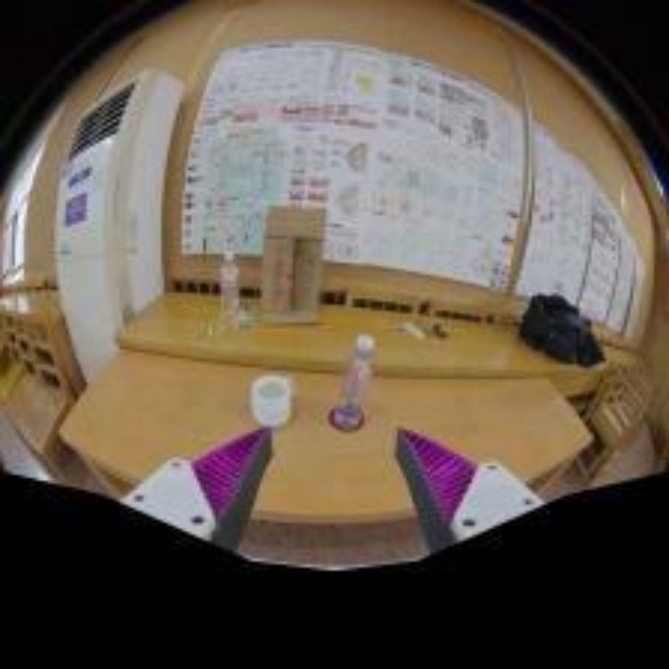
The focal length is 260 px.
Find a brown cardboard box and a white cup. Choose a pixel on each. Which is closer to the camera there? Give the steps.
Brown cardboard box: at (294, 237), depth ≈ 87.5 cm
White cup: at (273, 401), depth ≈ 51.9 cm
Depths: 51.9 < 87.5
Answer: white cup
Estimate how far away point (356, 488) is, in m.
0.454
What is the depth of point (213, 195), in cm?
93.3
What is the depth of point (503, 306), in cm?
126.9
